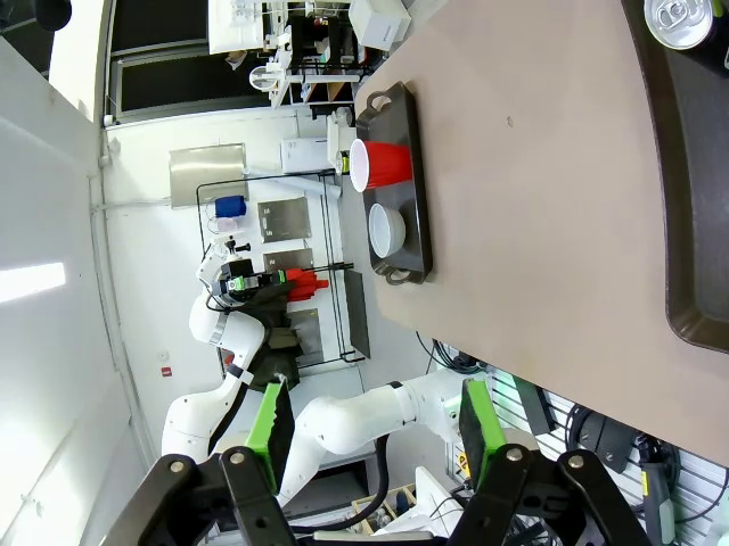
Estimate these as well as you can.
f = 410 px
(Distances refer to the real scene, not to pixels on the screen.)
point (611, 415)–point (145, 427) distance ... 4.5 m.
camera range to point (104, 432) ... 2.8 m.
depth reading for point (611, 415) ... 0.4 m.
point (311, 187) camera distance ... 3.9 m.
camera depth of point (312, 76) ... 2.4 m.
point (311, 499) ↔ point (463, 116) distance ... 4.5 m.
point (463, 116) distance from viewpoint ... 0.6 m.
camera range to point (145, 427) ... 3.7 m.
